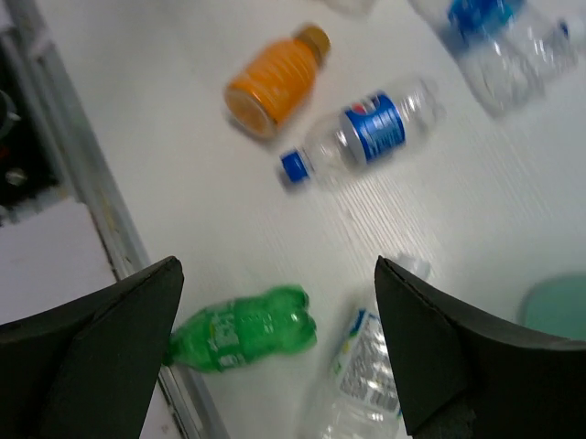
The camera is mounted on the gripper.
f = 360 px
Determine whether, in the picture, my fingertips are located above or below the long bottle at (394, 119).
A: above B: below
B: below
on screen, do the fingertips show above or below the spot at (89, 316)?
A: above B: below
A: above
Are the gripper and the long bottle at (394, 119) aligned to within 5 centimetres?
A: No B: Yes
A: No
